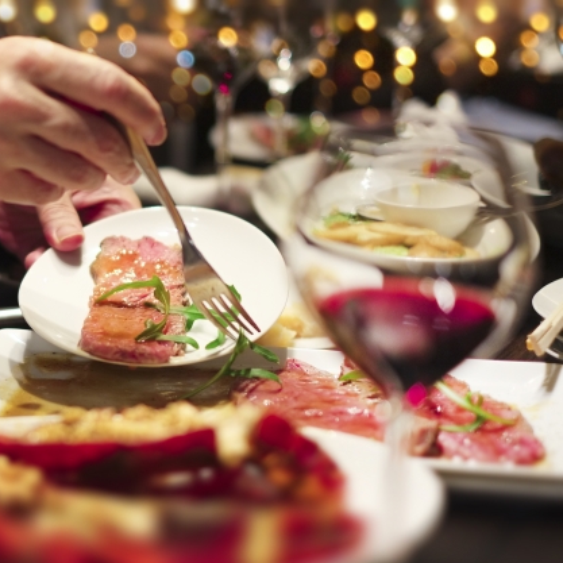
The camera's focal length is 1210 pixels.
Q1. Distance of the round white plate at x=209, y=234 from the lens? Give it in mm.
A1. 818

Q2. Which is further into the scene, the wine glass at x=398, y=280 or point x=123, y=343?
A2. point x=123, y=343

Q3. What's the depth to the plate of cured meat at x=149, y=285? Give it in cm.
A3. 73.9

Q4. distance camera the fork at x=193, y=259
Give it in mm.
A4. 737

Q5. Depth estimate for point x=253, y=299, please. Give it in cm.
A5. 75.2

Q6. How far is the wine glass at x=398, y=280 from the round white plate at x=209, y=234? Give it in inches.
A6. 11.9

